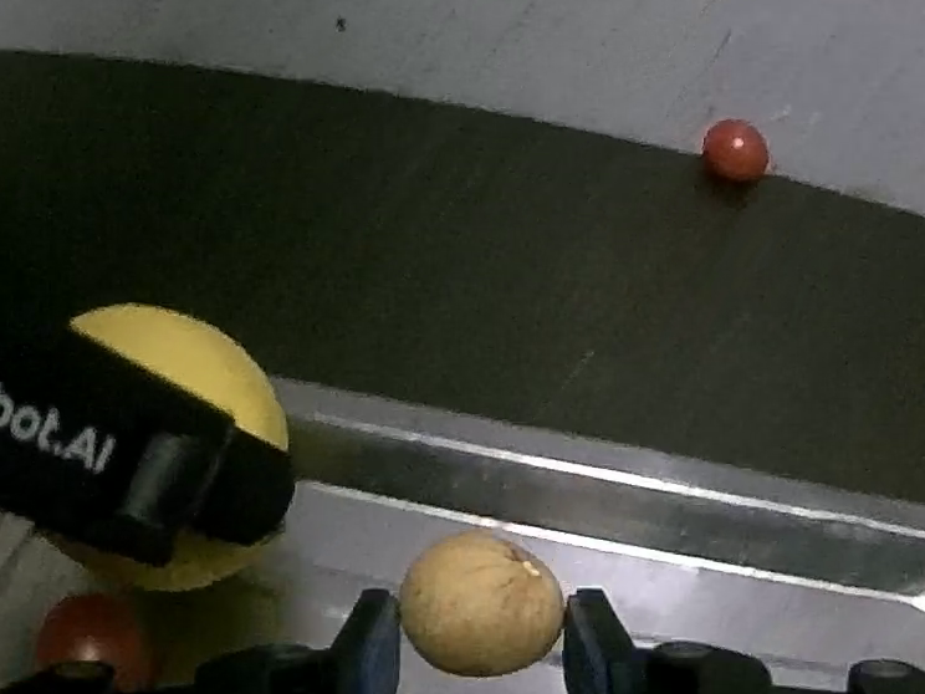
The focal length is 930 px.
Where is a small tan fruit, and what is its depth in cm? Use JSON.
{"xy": [483, 606], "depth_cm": 13.6}
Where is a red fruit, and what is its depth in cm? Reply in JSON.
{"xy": [88, 623], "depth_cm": 17.1}
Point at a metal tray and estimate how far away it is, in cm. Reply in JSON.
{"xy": [807, 578], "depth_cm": 21.2}
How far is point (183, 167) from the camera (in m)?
0.325
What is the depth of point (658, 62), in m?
0.336
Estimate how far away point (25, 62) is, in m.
0.389
